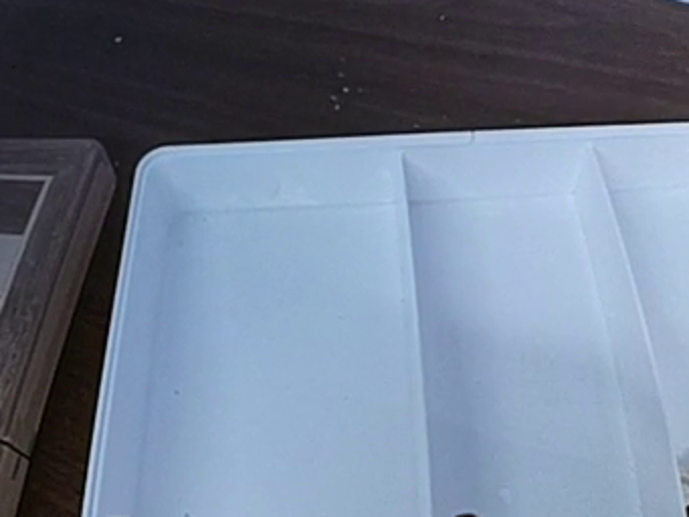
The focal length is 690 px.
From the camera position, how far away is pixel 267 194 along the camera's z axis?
0.288 m

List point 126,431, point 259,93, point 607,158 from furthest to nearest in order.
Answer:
point 259,93
point 607,158
point 126,431

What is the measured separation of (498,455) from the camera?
0.234m

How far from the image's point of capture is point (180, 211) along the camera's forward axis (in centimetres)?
28.9

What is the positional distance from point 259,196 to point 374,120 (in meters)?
0.076

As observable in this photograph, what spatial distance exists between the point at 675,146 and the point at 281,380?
0.622ft

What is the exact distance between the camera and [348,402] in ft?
0.812

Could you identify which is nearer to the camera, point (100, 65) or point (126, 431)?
point (126, 431)

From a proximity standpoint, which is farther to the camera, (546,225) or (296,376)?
(546,225)

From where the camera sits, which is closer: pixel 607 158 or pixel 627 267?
pixel 627 267

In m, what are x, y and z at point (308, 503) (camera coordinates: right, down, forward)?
(-0.011, 0.085, 0.227)

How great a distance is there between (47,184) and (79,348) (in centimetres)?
7.5

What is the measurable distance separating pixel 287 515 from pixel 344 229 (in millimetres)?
121

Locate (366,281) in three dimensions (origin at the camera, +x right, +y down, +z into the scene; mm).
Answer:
(9, 9, 275)

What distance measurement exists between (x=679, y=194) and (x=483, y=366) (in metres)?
0.126

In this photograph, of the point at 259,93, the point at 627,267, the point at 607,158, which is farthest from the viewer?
the point at 259,93

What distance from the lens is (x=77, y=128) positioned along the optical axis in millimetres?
335

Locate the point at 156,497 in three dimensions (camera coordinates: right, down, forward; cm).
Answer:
(-6.5, 8.6, 22.9)

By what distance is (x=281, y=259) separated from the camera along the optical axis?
0.282 meters

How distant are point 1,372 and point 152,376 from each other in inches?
2.29

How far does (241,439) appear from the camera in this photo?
24.1cm

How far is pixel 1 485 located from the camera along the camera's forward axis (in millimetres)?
216

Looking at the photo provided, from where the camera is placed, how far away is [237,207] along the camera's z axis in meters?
0.294
